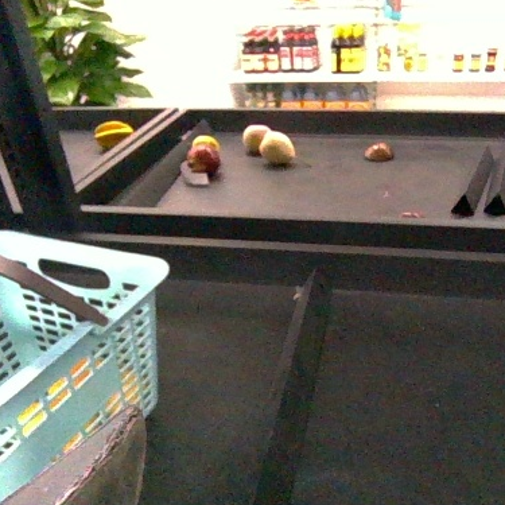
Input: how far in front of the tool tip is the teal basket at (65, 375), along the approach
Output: 295 millimetres
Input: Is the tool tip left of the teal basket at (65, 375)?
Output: No
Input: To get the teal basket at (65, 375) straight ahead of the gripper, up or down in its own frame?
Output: Down
